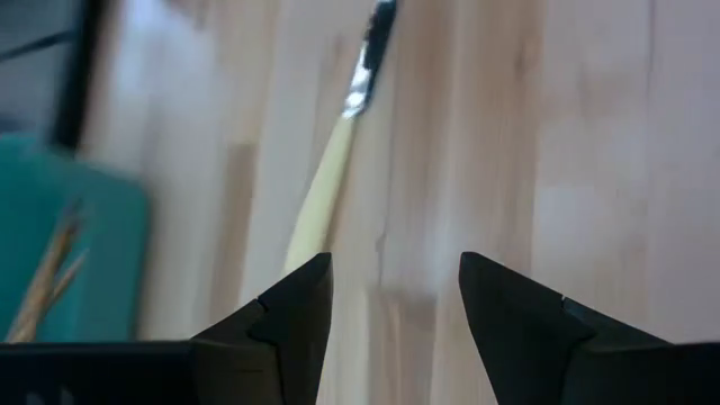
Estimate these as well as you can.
- Compute the depth of the surface at 645,314 in camera coordinates. Report lengths in centimetres. Number only.
= 14.9
- Report the depth value at the knife at 332,180. Report lengths in centimetres. Number only.
= 22.8
- How much distance separates the camera from the surface at 398,179 in centimetres? Number only.
= 20.8
- Estimate, in the real 3D scene, the distance from the knife at 332,180 to the surface at 645,314. Report lengths in centimetres. Number only.
= 16.8
- The surface at 557,356 — depth in centimetres? Number only.
= 6.2
- Camera-to-surface at 109,29 range in centimetres? Number only.
= 37.7
- How far is the surface at 7,156 beyond the surface at 406,48 as seen from the camera in centimetres? Number only.
= 7.4
